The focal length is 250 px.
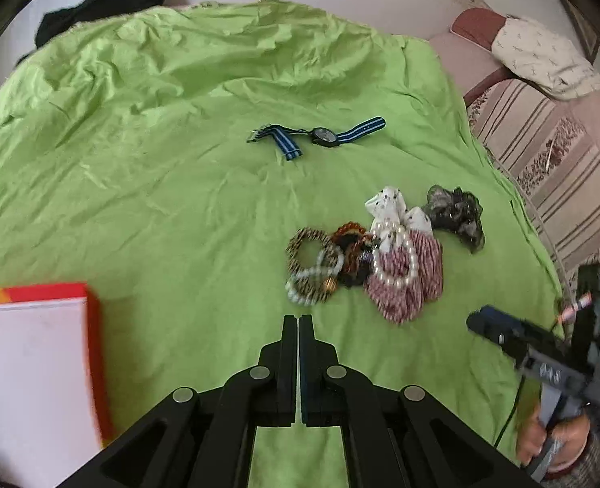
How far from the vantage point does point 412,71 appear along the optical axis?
1.228 feet

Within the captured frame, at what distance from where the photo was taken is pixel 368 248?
241 mm

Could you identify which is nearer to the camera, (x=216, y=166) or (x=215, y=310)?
(x=215, y=310)

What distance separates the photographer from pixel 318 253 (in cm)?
22.7

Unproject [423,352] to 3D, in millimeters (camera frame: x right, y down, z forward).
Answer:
(117, 101, 196)

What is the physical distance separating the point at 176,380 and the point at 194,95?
0.386m

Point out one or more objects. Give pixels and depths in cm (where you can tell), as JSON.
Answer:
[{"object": "white dotted scrunchie", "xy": [393, 208], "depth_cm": 24.8}, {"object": "red checked scrunchie", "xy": [399, 305], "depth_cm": 19.8}, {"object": "striped sofa", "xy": [563, 170]}, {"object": "cushion", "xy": [542, 57]}, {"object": "green sheet", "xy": [139, 190], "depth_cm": 21.4}, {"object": "blue-striped watch", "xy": [325, 136], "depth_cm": 35.0}]

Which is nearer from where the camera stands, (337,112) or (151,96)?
(151,96)

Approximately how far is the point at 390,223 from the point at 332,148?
0.161 metres

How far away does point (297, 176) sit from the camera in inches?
11.08

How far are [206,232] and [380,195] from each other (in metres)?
0.185

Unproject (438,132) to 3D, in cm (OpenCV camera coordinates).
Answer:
(26.4, -21.7, 38.6)

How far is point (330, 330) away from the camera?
19.0cm

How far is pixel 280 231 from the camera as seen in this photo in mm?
230

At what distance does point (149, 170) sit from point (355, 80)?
0.379 meters

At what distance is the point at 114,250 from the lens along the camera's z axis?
175 mm

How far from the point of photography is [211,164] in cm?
25.8

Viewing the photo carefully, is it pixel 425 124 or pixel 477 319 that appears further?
pixel 425 124
